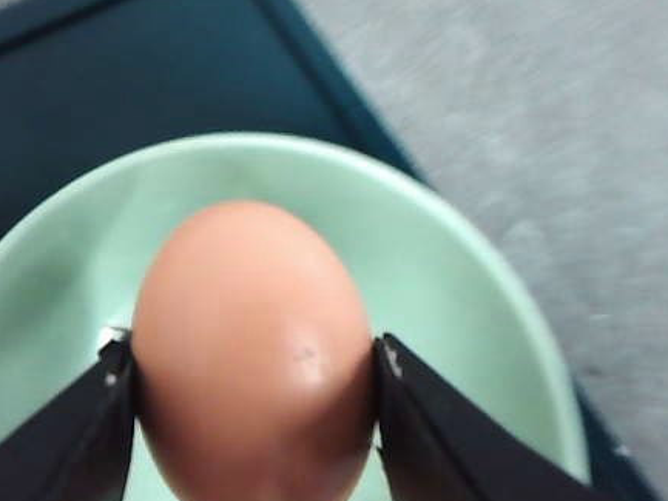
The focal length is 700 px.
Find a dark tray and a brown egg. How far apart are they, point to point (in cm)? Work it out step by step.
Dark tray: pixel (11, 114), depth: about 22.2 cm
Brown egg: pixel (253, 369), depth: about 10.2 cm
Offset across the image: about 9.3 cm
Depth offset = 22.2 - 10.2 = 12.0 cm
Total distance = sqrt(offset across the image^2 + depth offset^2) = sqrt(9.3^2 + 12.0^2) = 15.2 cm
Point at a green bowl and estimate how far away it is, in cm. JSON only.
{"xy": [60, 298], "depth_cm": 17.0}
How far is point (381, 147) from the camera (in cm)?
22.8
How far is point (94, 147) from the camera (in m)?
0.22
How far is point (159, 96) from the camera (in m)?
0.23
